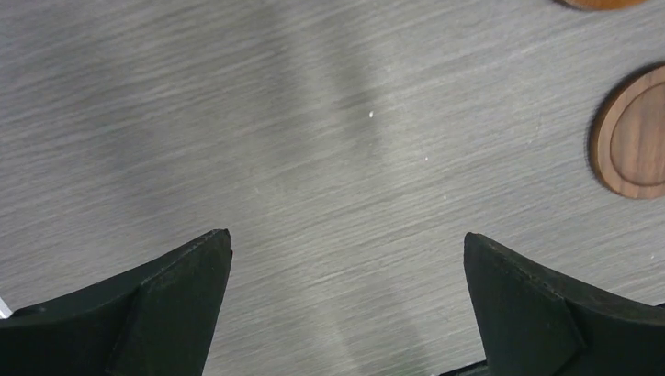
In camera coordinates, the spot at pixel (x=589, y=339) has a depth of 68 mm.
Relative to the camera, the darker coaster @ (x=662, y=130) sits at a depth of 242 mm.
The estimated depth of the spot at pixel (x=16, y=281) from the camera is 269 mm.
